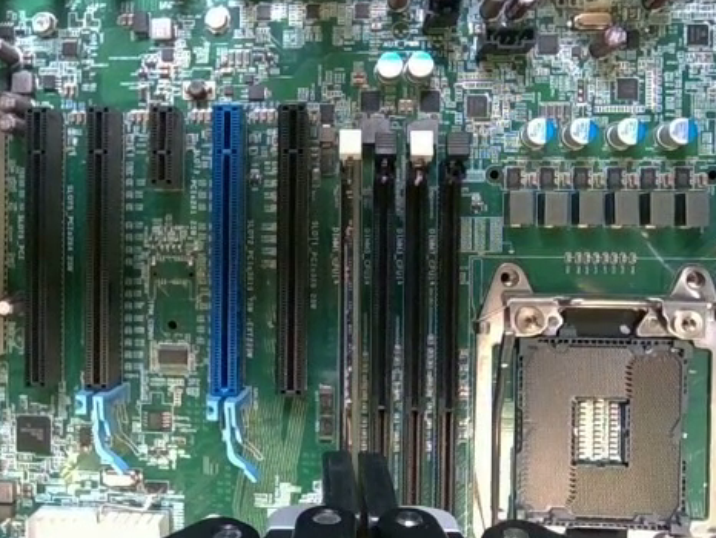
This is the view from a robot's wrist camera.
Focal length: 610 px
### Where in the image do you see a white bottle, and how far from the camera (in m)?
There isn't a white bottle in this view.

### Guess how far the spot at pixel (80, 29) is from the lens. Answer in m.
0.190 metres

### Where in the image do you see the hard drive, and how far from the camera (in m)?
This image doesn't seem to have a hard drive in it.

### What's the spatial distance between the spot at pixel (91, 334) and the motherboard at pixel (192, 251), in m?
0.042 metres

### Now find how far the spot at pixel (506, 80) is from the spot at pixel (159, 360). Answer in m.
0.143 metres

